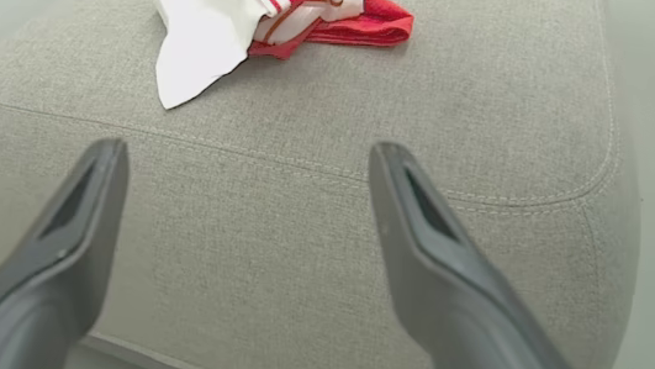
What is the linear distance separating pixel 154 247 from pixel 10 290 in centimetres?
37.3

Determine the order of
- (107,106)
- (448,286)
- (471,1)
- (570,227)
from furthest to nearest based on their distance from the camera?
(471,1), (107,106), (570,227), (448,286)

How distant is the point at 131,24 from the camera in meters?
0.489

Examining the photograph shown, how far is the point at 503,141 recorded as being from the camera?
398mm

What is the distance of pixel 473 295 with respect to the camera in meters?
0.083

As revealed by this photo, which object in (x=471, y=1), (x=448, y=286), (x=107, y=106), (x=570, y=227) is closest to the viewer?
(x=448, y=286)

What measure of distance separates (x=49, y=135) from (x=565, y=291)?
366 mm

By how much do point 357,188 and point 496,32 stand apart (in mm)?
189

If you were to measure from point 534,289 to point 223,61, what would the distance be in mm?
246

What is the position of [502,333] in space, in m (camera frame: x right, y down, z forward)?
(0.021, 0.018, 0.078)

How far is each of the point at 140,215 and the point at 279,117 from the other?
12.4 centimetres

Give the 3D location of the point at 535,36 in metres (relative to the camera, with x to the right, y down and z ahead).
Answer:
(0.159, -0.115, 0.484)

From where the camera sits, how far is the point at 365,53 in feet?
1.477

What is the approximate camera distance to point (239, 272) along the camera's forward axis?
420mm

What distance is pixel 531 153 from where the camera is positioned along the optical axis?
39.4cm

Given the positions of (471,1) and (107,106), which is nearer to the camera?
(107,106)

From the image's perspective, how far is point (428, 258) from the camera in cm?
8.8

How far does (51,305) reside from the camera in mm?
74

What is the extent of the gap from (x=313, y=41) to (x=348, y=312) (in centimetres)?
20.0

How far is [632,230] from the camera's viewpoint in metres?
0.416

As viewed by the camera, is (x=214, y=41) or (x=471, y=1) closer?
(x=214, y=41)

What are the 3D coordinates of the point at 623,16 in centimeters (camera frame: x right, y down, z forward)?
(61.8, -35.6, 133.8)
